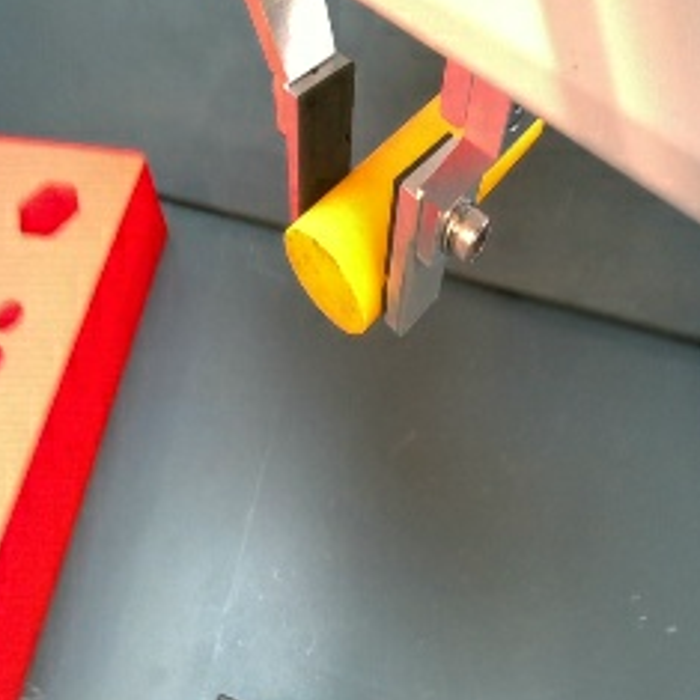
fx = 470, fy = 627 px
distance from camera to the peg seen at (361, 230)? 14 cm
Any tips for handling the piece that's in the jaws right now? Keep a steady grip and move it slowly so it doesn't twist or slip between the fingers.
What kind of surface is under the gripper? A smooth, dark grey surface
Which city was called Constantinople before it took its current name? Istanbul, in Turkey, was formerly called Constantinople.
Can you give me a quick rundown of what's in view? A two-fingered gripper is holding a yellow peg-like piece above a dark grey surface. On the left is part of a red block or board with a lighter-looking top and some holes or recesses in it. A pale, out-of-focus part cuts across the top right corner.
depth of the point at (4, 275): 24 cm
